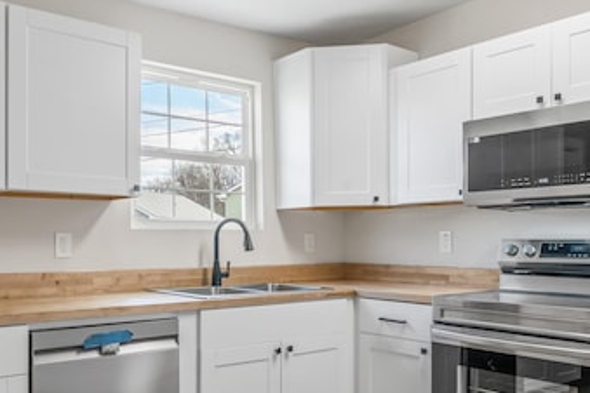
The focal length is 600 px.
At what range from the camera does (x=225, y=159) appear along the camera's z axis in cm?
363

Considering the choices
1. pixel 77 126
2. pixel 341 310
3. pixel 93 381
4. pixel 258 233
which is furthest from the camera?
pixel 258 233

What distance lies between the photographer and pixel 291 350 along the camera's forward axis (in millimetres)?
2883

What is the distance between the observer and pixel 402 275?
147 inches

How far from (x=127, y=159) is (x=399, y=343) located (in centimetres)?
158

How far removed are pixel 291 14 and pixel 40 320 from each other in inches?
87.4

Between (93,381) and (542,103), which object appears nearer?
(93,381)

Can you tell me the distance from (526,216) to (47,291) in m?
2.38

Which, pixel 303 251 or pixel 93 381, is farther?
pixel 303 251

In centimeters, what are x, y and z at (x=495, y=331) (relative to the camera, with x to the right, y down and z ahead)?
(83, 57, 257)

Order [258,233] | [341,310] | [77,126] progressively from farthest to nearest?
[258,233], [341,310], [77,126]

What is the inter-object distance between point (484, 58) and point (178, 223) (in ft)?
5.77

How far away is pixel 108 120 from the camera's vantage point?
269cm

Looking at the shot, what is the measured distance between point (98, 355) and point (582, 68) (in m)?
2.31

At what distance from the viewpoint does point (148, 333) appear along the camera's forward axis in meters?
2.39

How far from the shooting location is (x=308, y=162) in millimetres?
3533

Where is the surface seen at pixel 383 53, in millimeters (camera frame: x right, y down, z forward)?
(476, -779, 3482)

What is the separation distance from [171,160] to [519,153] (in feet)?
5.85

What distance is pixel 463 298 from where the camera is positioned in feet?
9.08

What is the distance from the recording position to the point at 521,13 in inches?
129

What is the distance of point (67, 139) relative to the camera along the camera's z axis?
8.39 ft

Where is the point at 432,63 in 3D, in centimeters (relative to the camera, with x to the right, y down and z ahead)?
(70, -68, 328)

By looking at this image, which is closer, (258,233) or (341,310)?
(341,310)
